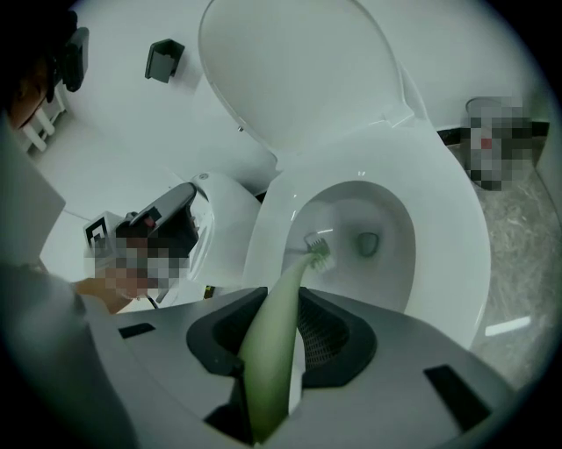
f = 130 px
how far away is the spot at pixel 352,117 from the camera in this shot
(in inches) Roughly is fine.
Roughly 8 in from the viewpoint.
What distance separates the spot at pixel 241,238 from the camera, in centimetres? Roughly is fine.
Around 69 cm.
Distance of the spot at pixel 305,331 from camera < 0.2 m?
Yes.
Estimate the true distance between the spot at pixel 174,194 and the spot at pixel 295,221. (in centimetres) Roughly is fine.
Around 21 cm.
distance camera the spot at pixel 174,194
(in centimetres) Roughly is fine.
Estimated at 16 cm.
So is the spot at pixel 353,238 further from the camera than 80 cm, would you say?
No.
